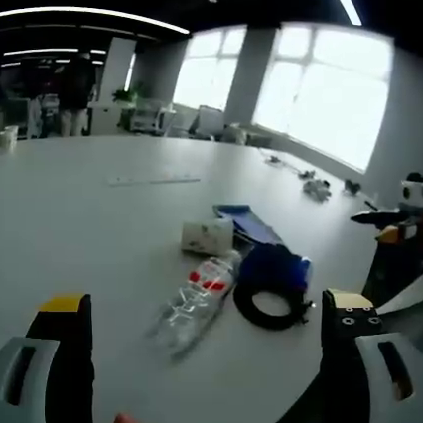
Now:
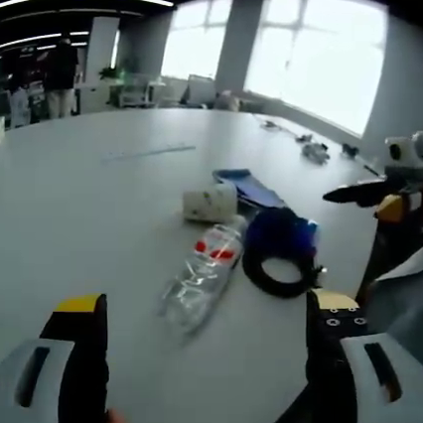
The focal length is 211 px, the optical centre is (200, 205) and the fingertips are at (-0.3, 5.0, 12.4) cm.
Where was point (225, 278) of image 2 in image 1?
[215, 308]
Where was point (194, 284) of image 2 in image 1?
[185, 310]
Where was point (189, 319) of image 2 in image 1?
[178, 342]
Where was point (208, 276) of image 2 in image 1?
[199, 304]
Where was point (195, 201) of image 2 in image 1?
[193, 233]
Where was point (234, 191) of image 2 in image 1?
[232, 226]
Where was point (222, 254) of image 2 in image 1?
[214, 286]
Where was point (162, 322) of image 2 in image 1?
[152, 343]
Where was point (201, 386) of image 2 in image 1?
[184, 404]
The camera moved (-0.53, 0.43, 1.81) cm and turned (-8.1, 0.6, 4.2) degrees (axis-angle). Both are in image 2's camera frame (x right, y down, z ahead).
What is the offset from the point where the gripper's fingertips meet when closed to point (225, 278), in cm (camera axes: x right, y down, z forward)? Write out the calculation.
In image 1: (215, 308)
Lens distortion: too large to triangulate
Depth ≈ 22.0 cm
Right of the camera ≈ 2.8 cm
Down from the camera ≈ 7.9 cm
Offset = (right, down, depth) − fingertips = (2.8, 7.9, 22.0) − (-0.3, 5.0, 12.4) = (3.1, 2.9, 9.6) cm
Would closing now pinch that exact spot? no
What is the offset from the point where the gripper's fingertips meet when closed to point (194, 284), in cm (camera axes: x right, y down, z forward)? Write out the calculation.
In image 1: (185, 310)
Lens distortion: too large to triangulate
Depth ≈ 19.5 cm
Right of the camera ≈ -0.6 cm
Down from the camera ≈ 7.6 cm
Offset = (right, down, depth) − fingertips = (-0.6, 7.6, 19.5) − (-0.3, 5.0, 12.4) = (-0.3, 2.6, 7.1) cm
Would closing now pinch that exact spot? no
